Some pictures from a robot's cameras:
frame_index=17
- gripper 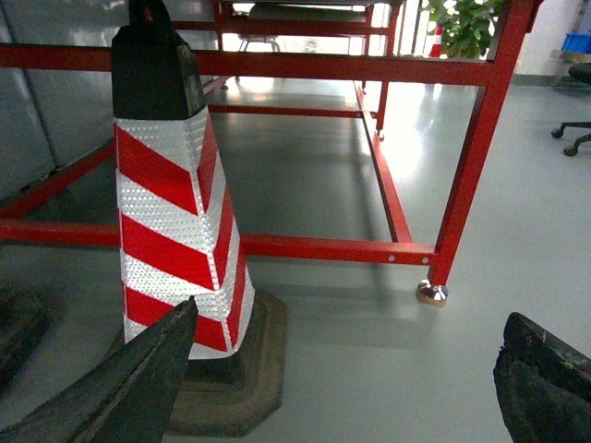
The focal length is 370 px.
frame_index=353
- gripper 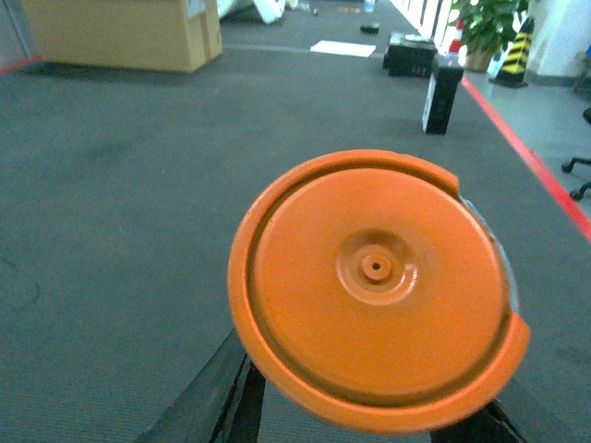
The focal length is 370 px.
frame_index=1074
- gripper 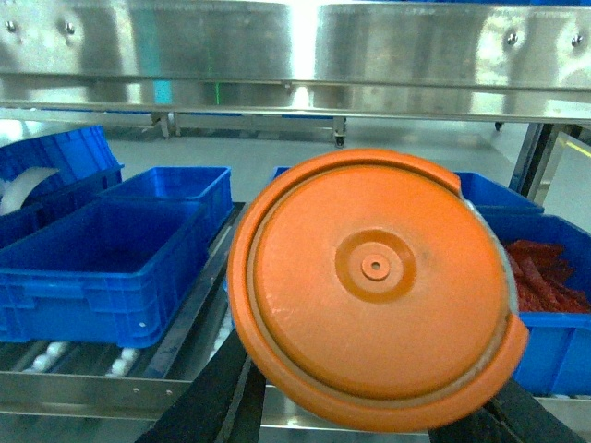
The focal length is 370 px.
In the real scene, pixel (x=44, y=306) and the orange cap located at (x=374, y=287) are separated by 79.4 centimetres, point to point.
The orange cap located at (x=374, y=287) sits 6.6 centimetres from the camera.
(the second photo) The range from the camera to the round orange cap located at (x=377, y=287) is 6.5 centimetres.
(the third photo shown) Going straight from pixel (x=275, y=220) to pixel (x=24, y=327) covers 84.5 centimetres.
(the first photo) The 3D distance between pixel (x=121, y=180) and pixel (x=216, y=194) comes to 14.1 centimetres.
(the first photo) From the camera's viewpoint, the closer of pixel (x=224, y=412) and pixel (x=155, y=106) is pixel (x=155, y=106).
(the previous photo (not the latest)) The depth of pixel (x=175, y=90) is 92.4 centimetres.
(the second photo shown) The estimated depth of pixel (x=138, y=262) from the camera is 42.7 centimetres.
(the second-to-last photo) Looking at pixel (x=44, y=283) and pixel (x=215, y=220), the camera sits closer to pixel (x=44, y=283).
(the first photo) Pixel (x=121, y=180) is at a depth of 52.4 centimetres.
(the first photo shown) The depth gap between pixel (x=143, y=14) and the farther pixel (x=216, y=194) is 11.4 centimetres.
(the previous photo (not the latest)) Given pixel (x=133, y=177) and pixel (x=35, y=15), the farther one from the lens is pixel (x=35, y=15).
